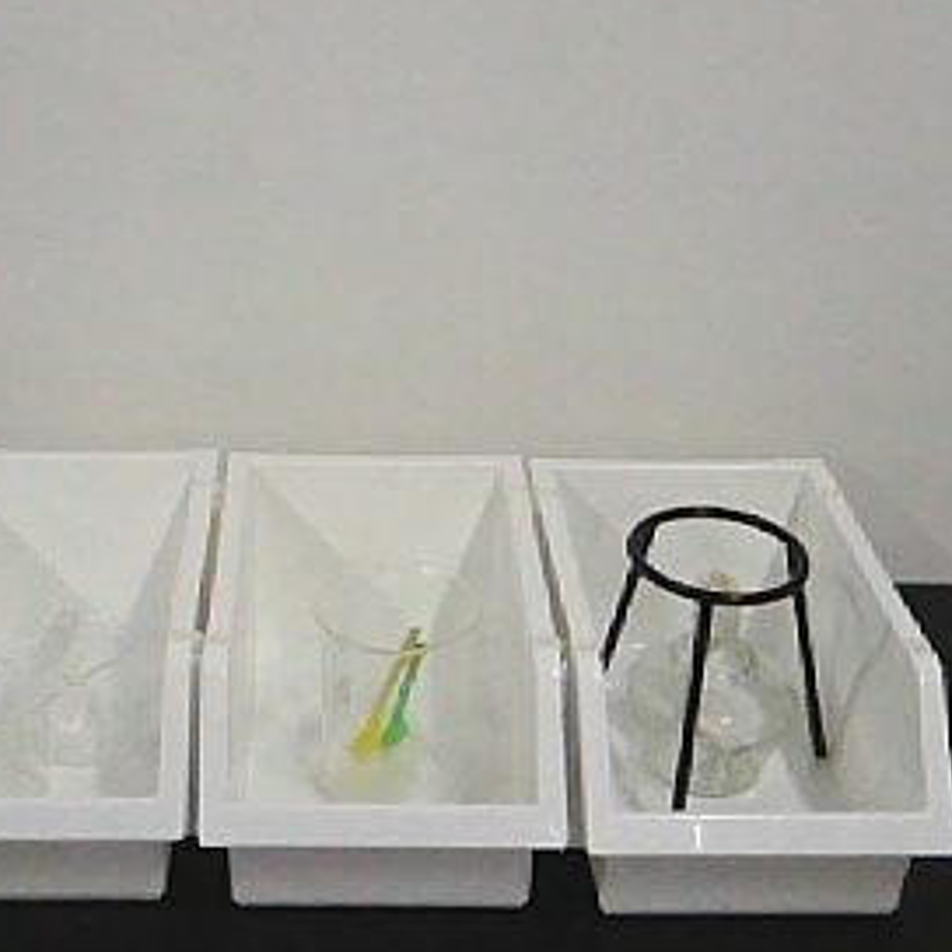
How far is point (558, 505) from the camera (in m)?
0.875
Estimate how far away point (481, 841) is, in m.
0.721
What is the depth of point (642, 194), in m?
0.902
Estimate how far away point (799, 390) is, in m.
0.946
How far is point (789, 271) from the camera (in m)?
0.917
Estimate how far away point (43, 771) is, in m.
0.833
